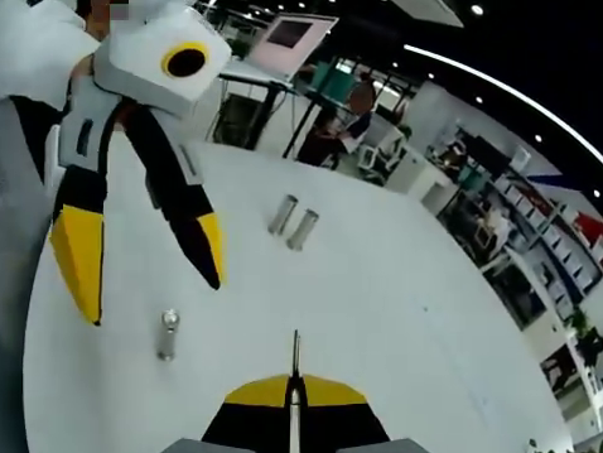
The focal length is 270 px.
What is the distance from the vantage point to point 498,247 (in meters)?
3.344

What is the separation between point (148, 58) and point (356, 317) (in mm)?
358

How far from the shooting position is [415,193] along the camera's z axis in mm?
3237

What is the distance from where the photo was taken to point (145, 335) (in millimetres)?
196

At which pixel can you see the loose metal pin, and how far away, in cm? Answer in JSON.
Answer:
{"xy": [167, 336], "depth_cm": 16.5}

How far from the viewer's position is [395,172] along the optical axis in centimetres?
332.7

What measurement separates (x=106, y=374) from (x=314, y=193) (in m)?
0.520

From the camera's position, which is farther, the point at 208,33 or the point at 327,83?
the point at 327,83

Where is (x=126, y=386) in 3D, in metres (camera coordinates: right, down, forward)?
(-0.139, 0.125, 0.151)

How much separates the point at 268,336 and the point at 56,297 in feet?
0.740

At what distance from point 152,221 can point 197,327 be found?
0.529ft

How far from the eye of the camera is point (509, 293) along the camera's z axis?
286.8cm

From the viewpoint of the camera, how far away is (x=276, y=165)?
0.630 meters

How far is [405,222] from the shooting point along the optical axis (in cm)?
76.0

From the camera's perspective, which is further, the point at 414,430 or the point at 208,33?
the point at 414,430

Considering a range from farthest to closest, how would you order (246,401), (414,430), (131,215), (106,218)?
(131,215) > (106,218) > (414,430) > (246,401)

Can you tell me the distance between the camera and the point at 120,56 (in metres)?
0.095

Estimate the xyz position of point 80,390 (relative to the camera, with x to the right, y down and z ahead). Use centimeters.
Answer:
(-17.2, 12.3, 12.4)
